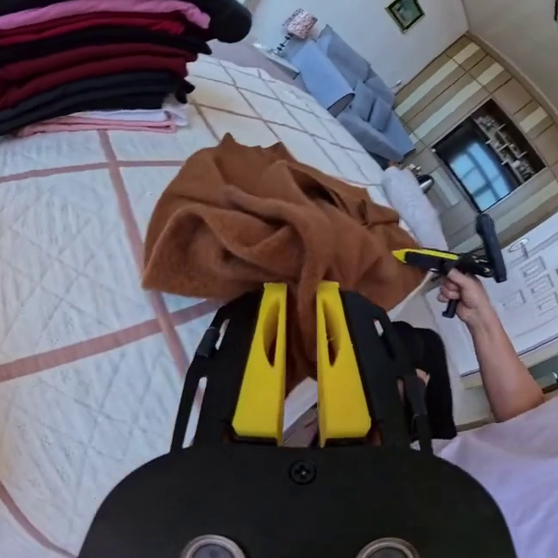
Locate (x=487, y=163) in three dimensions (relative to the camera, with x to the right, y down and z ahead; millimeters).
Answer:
(3404, -1951, 2823)

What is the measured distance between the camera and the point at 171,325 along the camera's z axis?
21.0 centimetres

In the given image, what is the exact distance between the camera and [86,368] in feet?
0.497

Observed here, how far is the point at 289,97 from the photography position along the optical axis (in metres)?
0.887

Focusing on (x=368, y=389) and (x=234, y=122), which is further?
(x=234, y=122)

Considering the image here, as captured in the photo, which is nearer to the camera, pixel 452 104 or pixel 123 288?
pixel 123 288

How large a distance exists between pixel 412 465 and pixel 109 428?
20.6cm

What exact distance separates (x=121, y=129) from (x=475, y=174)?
15.327ft

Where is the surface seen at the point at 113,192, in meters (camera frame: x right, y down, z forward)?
(-0.193, -0.101, 0.237)

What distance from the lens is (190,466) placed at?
0.150 ft

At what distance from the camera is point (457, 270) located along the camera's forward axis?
353mm

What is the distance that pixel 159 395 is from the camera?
17.6 centimetres

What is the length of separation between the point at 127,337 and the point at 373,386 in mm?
197

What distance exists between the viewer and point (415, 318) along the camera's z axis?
2.054 meters

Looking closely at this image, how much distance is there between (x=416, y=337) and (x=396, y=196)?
49.6 centimetres

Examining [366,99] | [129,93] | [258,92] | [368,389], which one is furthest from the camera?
[366,99]

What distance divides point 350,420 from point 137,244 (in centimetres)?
24.7

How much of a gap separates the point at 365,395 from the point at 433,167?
463.3 cm

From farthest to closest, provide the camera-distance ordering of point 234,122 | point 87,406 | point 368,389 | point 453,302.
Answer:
point 234,122 > point 453,302 > point 87,406 > point 368,389

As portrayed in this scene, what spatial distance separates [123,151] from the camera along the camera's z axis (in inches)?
10.76

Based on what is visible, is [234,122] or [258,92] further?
[258,92]

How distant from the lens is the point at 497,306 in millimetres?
1729

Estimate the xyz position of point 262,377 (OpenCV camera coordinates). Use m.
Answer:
(-0.006, 0.032, 0.076)
